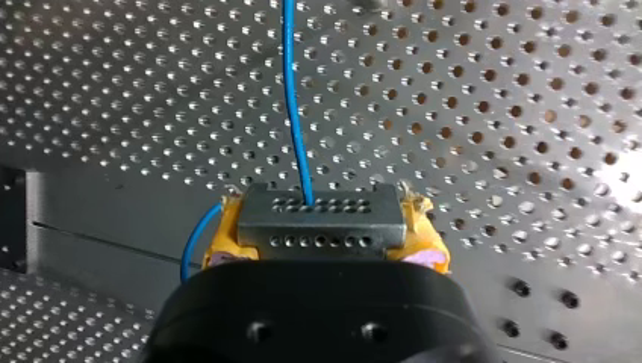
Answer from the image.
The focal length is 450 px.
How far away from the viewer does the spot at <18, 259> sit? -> about 16.6in
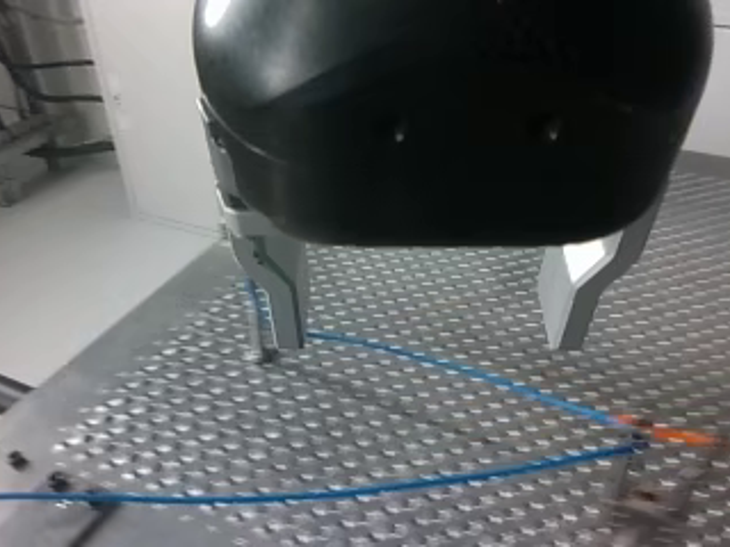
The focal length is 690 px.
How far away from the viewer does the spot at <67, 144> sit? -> about 88.4in
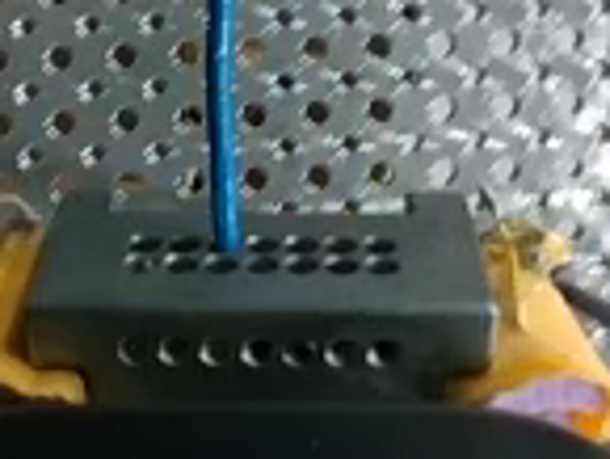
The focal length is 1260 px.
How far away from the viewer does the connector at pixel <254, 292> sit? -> about 4.6in
